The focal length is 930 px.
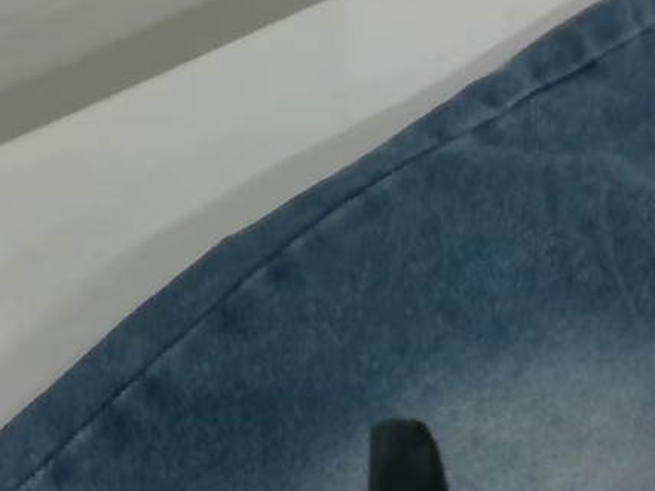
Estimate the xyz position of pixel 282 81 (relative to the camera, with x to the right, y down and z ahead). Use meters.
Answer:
(-0.016, -0.058, 0.334)

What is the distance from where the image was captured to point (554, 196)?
0.322m

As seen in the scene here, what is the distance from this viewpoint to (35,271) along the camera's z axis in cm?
30.2

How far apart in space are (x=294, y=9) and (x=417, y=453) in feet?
0.872

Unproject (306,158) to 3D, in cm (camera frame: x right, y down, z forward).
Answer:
(-0.7, -3.0, 32.6)

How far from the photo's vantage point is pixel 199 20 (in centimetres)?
38.0

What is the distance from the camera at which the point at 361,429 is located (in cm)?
28.9

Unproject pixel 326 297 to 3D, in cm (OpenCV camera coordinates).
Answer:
(0.0, 1.7, 30.1)

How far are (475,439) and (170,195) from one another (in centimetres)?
12.8

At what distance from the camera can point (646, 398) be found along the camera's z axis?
306mm

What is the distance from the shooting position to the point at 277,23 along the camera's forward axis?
340 millimetres

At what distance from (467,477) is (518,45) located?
0.159 metres

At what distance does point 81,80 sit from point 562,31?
0.176m

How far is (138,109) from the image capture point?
324mm

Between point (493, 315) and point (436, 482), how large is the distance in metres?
0.206

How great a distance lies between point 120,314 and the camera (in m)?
0.301

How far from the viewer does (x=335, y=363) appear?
0.294 metres

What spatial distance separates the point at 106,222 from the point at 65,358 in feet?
0.156
